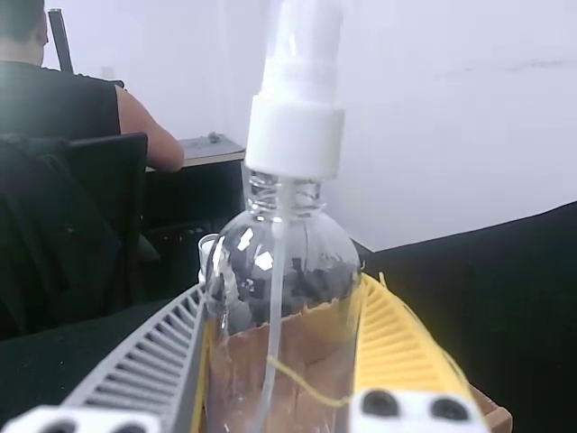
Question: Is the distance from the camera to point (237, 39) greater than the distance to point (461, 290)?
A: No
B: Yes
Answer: B

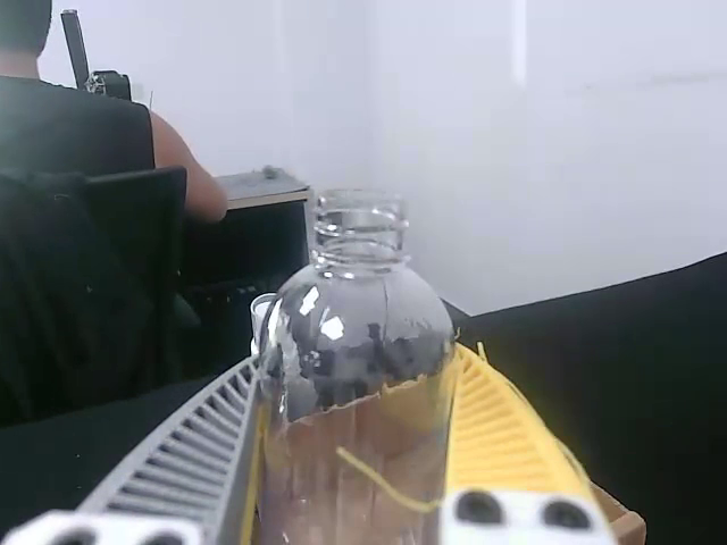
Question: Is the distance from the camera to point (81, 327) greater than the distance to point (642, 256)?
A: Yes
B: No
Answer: B

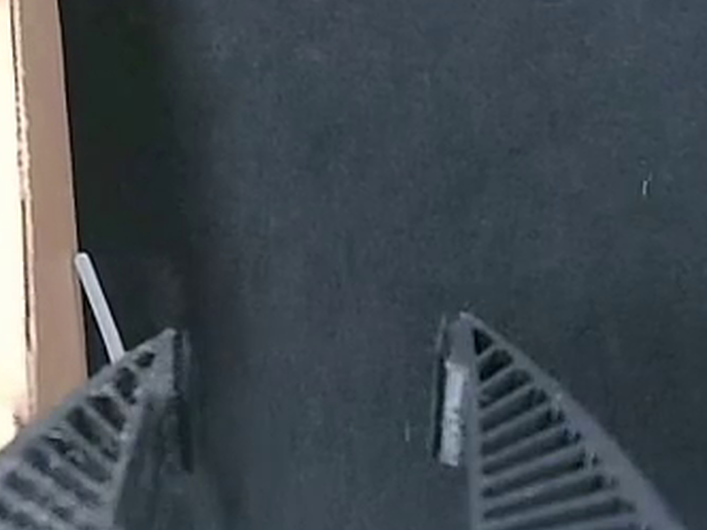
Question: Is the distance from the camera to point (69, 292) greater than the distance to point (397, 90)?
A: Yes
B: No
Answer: B

